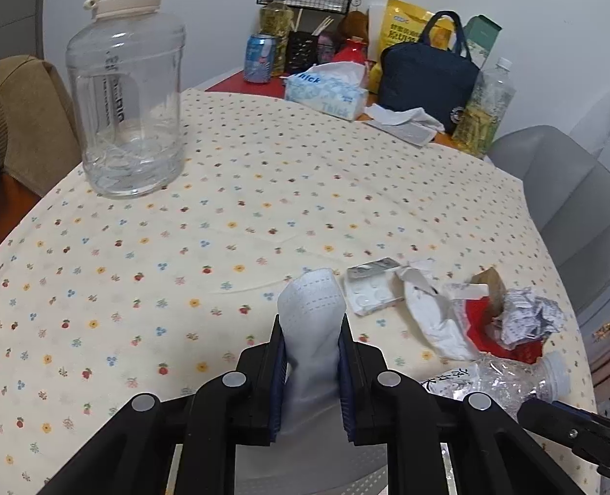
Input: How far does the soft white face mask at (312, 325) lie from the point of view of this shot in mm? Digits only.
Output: 100
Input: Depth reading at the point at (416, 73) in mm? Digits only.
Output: 533
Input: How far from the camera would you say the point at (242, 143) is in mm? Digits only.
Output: 380
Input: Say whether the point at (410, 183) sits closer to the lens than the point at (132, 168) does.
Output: no
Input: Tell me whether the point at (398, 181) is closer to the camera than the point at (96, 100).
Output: no
